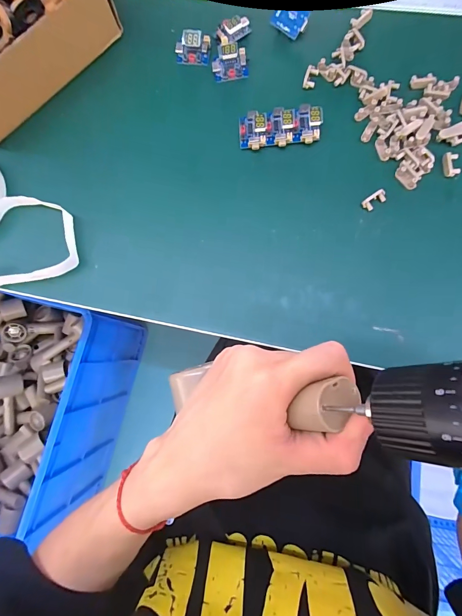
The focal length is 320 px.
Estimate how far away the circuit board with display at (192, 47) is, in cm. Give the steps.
Endpoints: (192, 29), (192, 65)
Real span ≈ 3.2 cm
Apparent span = 65 - 29 = 36 px
Depth = focal length * real span / apparent span = 320 * 3.2 / 36 = 28.4 cm
